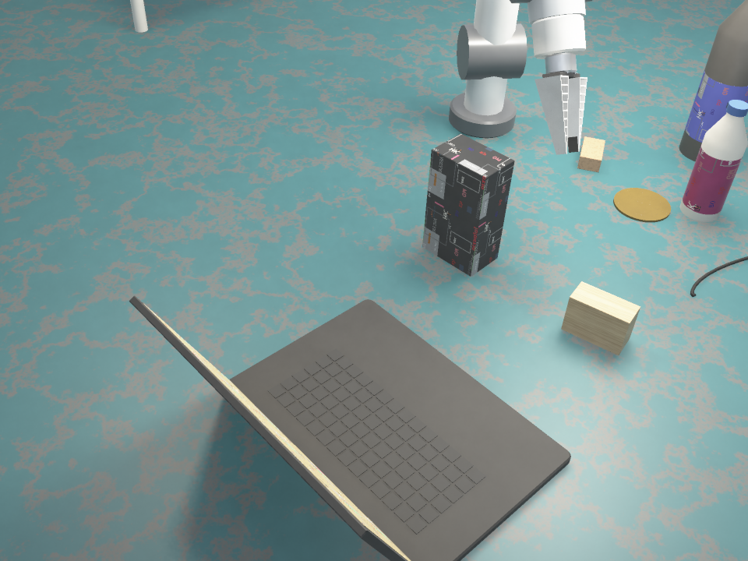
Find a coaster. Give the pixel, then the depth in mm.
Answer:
(642, 205), 1328 mm

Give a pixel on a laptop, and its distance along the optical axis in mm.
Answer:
[389, 432], 942 mm

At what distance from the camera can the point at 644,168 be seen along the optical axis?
142.1cm

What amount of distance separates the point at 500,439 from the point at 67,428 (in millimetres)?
516

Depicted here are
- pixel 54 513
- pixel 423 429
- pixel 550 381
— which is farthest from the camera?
pixel 550 381

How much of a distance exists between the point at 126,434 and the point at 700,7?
176.0 centimetres

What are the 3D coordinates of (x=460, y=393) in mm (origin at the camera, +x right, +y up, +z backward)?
(108, -141, -994)

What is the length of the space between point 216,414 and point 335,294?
10.26 inches

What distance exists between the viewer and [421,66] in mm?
1694

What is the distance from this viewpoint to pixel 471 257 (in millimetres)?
1158

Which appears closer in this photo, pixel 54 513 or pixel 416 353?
pixel 54 513

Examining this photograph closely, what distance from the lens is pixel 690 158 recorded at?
144.8 cm

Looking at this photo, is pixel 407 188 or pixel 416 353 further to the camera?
pixel 407 188

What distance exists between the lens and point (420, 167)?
1.40 metres

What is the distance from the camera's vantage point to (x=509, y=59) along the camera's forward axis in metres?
1.40

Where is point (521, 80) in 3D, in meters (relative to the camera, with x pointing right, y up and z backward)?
(0.309, 0.418, -1.661)

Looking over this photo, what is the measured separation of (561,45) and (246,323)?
21.98 inches

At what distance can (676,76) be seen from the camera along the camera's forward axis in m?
1.70

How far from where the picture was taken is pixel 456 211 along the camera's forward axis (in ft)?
3.73
